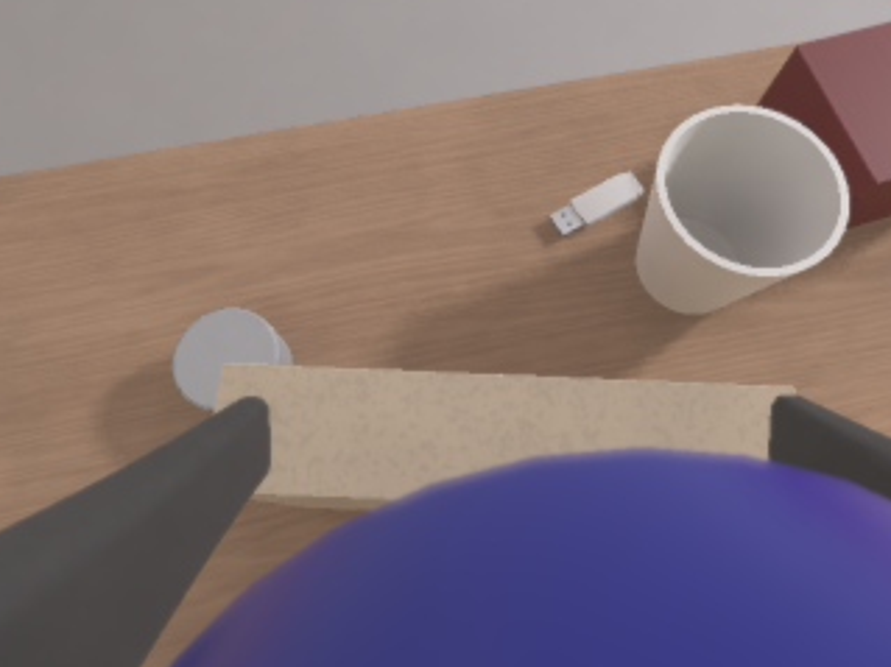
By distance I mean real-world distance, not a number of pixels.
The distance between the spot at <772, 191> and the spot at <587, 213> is 8 cm.
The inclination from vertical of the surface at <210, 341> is 90 degrees.
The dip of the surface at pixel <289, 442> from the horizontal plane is 0 degrees.
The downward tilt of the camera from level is 74 degrees.
